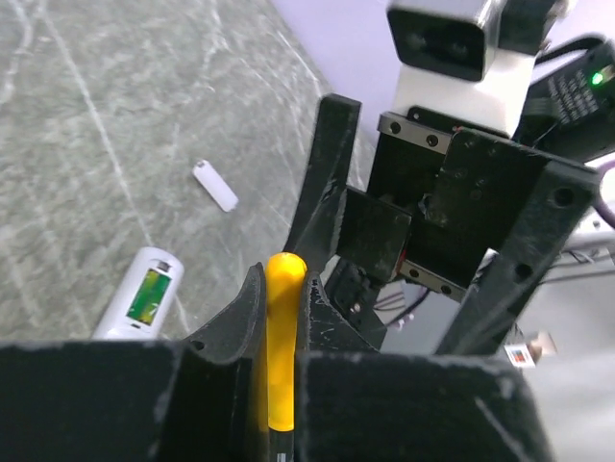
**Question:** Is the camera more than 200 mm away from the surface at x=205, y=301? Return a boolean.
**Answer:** true

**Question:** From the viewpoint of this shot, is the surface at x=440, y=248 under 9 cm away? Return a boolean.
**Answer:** false

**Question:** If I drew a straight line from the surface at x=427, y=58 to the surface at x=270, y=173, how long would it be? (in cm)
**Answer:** about 33.7 cm

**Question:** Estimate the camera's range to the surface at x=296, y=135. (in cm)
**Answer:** about 55.9 cm

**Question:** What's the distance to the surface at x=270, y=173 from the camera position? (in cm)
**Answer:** about 49.3 cm

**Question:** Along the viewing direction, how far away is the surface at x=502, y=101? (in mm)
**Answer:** about 167 mm

